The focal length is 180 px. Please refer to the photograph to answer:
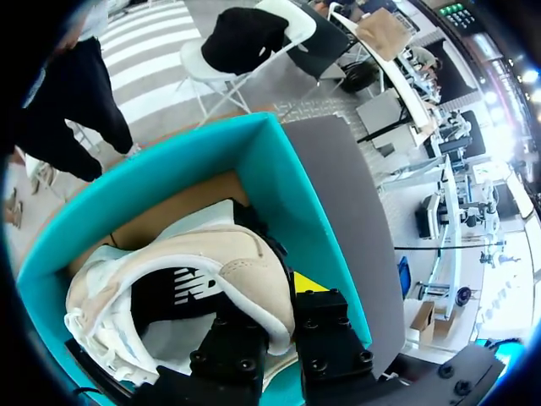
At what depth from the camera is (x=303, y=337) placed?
6.0 centimetres

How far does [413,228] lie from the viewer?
2.086 m

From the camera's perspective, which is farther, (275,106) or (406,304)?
(406,304)

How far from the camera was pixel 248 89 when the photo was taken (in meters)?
1.137

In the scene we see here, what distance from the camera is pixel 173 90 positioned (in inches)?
34.70

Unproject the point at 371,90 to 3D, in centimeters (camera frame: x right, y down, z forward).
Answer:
(125.6, -166.3, 187.1)

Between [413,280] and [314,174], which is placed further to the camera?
[413,280]

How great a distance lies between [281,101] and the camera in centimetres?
126.3

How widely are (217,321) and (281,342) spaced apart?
0.032 meters

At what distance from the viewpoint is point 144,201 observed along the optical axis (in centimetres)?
15.7

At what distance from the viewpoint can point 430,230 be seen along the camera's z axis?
193.1cm

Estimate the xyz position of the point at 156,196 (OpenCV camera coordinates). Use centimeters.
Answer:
(-14.5, -1.3, 16.8)

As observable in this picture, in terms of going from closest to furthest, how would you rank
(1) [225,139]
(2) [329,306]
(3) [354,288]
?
(2) [329,306], (1) [225,139], (3) [354,288]

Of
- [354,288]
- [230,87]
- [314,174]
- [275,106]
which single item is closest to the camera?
[354,288]

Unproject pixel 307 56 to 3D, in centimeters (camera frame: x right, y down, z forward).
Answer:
(14.3, -87.4, 74.1)

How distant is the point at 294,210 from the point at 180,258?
0.117 m

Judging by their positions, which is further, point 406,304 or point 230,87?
point 406,304

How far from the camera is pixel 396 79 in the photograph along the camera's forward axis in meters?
0.891

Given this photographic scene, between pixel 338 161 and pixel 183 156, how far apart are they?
32.4cm

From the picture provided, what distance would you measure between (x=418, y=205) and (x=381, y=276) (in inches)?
103.95

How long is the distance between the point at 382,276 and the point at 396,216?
1.827 m

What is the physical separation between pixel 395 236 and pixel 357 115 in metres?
1.482

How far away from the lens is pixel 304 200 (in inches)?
5.87
